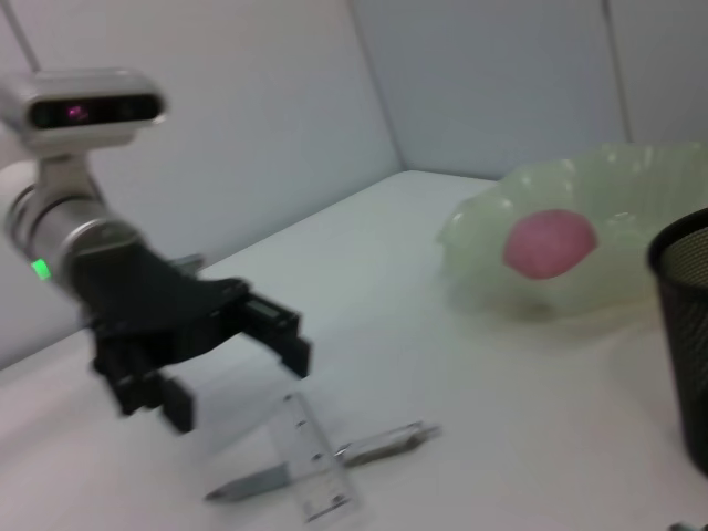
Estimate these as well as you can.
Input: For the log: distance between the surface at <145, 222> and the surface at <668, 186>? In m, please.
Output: Roughly 0.580 m.
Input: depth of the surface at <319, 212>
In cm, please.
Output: Looks like 90.2 cm.
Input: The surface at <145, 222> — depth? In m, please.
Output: 0.818 m.
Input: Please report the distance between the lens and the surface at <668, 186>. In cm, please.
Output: I'd say 53.0 cm.
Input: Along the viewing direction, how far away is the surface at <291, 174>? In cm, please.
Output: That's 88.6 cm.
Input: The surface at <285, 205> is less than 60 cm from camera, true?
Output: Nope.
